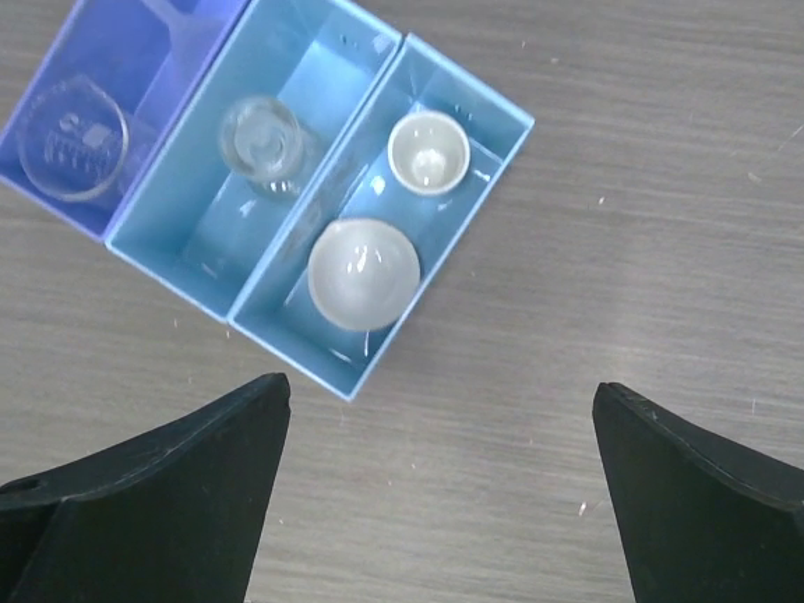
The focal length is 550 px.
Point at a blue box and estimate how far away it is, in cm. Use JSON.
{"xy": [274, 311], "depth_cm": 32.9}
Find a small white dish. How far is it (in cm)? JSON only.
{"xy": [365, 272], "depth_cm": 31.9}
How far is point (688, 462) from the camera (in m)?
0.092
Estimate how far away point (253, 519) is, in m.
0.126
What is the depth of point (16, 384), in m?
0.349
